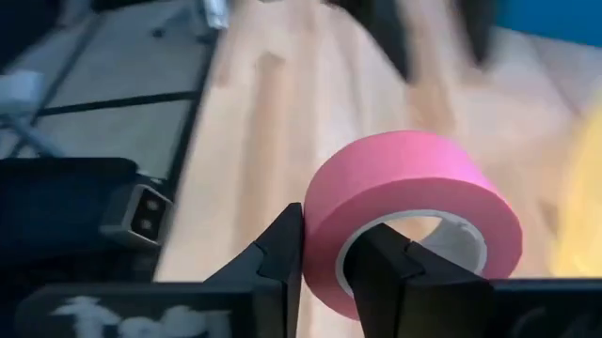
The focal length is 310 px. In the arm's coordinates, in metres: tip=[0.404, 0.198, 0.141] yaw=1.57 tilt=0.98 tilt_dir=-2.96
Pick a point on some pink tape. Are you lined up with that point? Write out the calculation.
Pink tape: at (412, 203)
Spot straight below the gripper: (329, 219)
Error right in the image ≈ 0.026 m
Error up in the image ≈ -0.009 m, ignoring height (the point only appears above the landing spot because of the viewpoint)
Image right, in the arm's axes = (cos(yaw), sin(yaw)) = (cos(1.57), sin(1.57)) = (0.001, 1.000)
Image up, in the arm's axes = (-sin(yaw), cos(yaw)) = (-1.000, 0.001)
Move = error right × image right + error up × image up = 0.026 × (0.001, 1.000) + (-0.009) × (-1.000, 0.001) = (0.009, 0.026) m
Goal = tip + move = (0.404, 0.198) + (0.009, 0.026) = (0.413, 0.224) m
Distance to move = √(0.009² + 0.026²) = 0.028 m
Lined up (within 0.02 m)? 0.028 ≥ 0.02, so no
